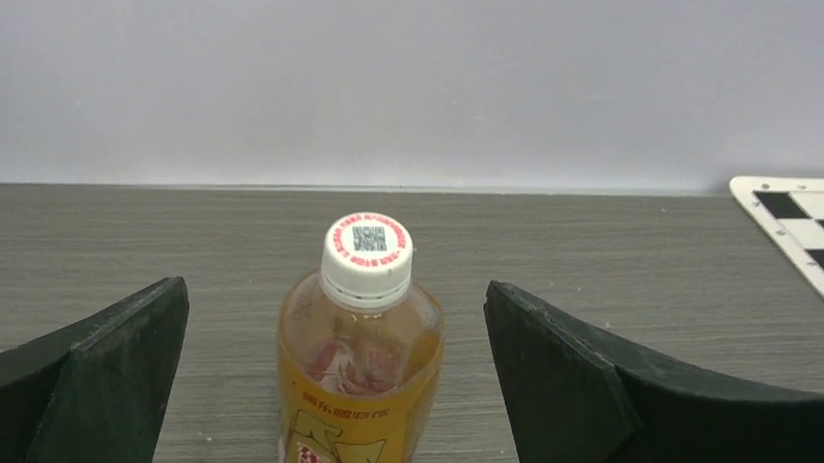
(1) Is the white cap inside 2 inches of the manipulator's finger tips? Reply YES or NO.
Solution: YES.
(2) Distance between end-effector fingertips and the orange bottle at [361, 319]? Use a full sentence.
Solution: From the end effector fingertips to the orange bottle it is 1.1 inches.
